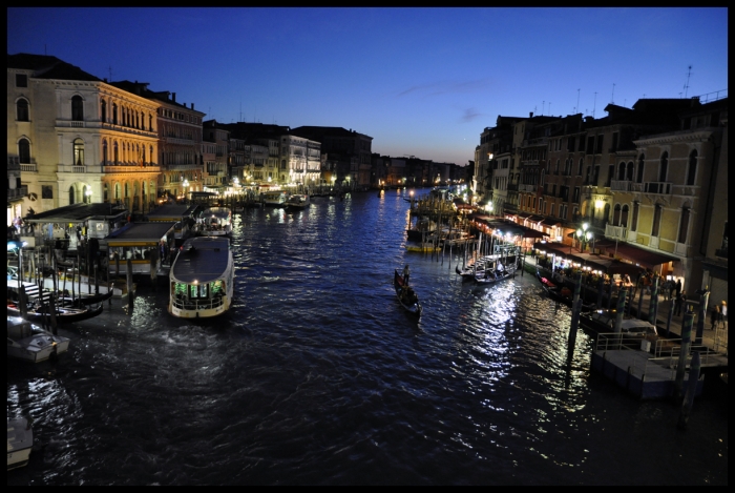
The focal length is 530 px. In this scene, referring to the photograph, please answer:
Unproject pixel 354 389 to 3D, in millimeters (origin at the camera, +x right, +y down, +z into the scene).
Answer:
(-397, 4322, 16109)

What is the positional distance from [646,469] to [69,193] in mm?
37698

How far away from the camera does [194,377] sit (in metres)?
16.2

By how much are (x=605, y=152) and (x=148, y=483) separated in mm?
30301

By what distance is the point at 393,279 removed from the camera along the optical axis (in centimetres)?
3183

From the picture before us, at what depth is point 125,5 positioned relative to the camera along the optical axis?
2477mm

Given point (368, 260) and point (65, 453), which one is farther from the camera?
point (368, 260)

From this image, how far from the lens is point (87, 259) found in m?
24.1

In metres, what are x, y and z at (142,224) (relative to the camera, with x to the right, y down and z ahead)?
(-13.41, -1.31, 31.69)

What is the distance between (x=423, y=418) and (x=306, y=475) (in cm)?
395

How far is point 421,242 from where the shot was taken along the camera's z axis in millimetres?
45500

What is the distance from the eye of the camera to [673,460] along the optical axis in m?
12.6

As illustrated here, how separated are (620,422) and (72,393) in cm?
1509

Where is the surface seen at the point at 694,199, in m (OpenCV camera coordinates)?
(13.65, -1.97, 22.22)

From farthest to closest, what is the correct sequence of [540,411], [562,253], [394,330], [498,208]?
[498,208] > [562,253] > [394,330] > [540,411]

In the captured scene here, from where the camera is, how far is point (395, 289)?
93.7 ft

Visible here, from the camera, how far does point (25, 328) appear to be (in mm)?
17297

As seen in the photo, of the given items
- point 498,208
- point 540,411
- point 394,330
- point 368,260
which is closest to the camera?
point 540,411

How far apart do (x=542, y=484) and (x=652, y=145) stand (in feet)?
65.4

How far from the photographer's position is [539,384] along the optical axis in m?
17.0

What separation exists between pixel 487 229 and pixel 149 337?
3453cm

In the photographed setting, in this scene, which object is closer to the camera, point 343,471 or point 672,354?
point 343,471
